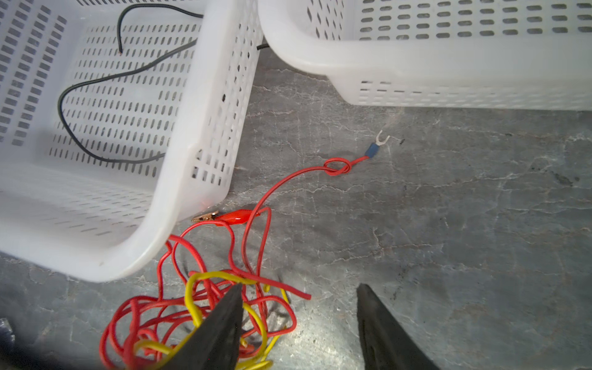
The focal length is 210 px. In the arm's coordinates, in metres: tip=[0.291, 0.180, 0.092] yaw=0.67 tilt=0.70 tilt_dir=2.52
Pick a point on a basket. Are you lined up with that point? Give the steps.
Basket: at (89, 215)
Where the gripper would land if it went straight down: (318, 263)
Error right in the image ≈ -0.138 m
Error up in the image ≈ 0.035 m
Image right, in the arm's axes = (cos(yaw), sin(yaw)) = (cos(0.67), sin(0.67)) = (0.784, 0.621)
Image up, in the arm's axes = (-sin(yaw), cos(yaw)) = (-0.621, 0.784)
Move = error right × image right + error up × image up = -0.138 × (0.784, 0.621) + 0.035 × (-0.621, 0.784) = (-0.130, -0.058) m
Goal = tip + move = (0.291, 0.180) + (-0.130, -0.058) = (0.161, 0.122) m
Length of the move = √((-0.130)² + (-0.058)²) = 0.142 m
Lined up (within 0.02 m)? 0.142 ≥ 0.02, so no
